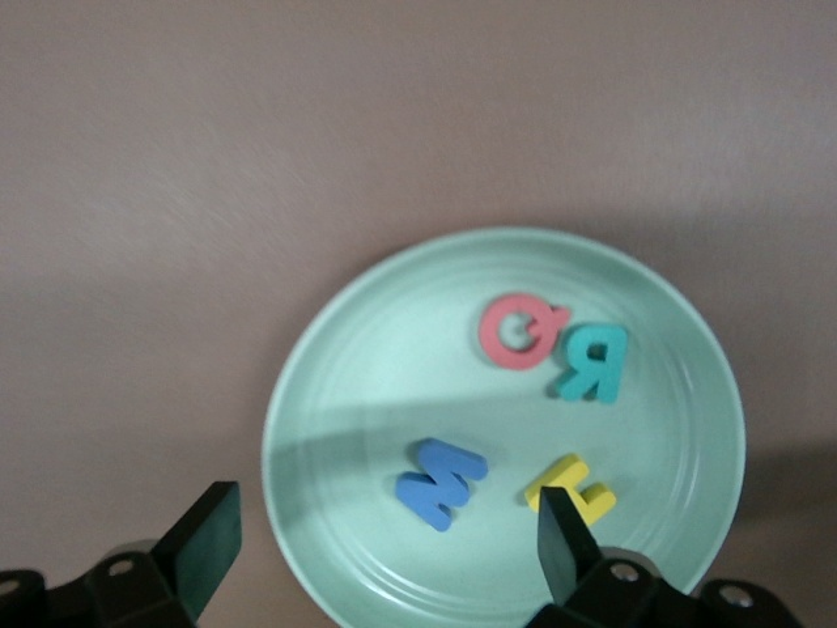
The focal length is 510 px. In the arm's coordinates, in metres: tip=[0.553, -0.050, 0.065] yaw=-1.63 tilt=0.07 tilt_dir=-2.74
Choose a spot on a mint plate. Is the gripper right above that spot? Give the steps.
Mint plate: pixel (379, 380)
Going straight down, the gripper lands at: (395, 436)
Gap right in the picture ≈ -0.006 m
Gap up in the picture ≈ 0.027 m
Picture right, in the arm's axes = (cos(yaw), sin(yaw)) = (cos(-1.63), sin(-1.63)) = (-0.059, -0.998)
Picture up, in the arm's axes = (-sin(yaw), cos(yaw)) = (0.998, -0.059)
Move = gap right × picture right + gap up × picture up = -0.006 × (-0.059, -0.998) + 0.027 × (0.998, -0.059) = (0.027, 0.004) m
Goal = tip + move = (0.553, -0.050) + (0.027, 0.004) = (0.580, -0.046) m
Length of the move = √(0.027² + 0.004²) = 0.027 m
Lined up (within 0.02 m)? 0.027 ≥ 0.02, so no
